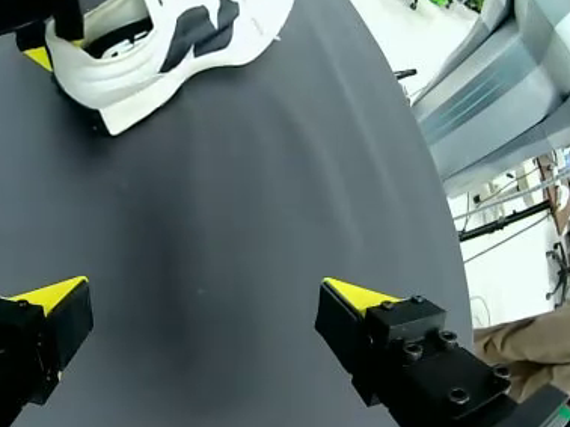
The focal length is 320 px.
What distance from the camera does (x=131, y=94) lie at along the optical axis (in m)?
0.238

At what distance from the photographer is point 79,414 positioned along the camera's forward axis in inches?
7.67

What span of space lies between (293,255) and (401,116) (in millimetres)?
292

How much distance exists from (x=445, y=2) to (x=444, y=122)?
11.633 ft

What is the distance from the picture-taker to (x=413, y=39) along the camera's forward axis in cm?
213.5

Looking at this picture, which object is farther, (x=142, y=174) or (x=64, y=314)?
(x=142, y=174)

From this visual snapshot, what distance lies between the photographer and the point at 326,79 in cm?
41.2

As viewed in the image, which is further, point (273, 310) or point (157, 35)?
point (273, 310)

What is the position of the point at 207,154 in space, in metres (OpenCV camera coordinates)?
(-0.077, -0.059, 0.308)

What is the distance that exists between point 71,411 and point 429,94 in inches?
38.15

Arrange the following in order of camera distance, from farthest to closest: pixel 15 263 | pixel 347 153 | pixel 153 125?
pixel 347 153 → pixel 153 125 → pixel 15 263

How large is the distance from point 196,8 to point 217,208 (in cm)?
18.6

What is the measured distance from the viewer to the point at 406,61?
1.950 metres

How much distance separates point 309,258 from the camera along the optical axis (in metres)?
0.327

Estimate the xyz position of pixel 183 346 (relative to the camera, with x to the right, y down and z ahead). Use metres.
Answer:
(-0.082, 0.119, 0.253)

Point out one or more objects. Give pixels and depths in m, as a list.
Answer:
- shoe (181,36): 0.225 m

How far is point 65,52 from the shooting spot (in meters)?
0.175

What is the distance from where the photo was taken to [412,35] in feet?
7.054
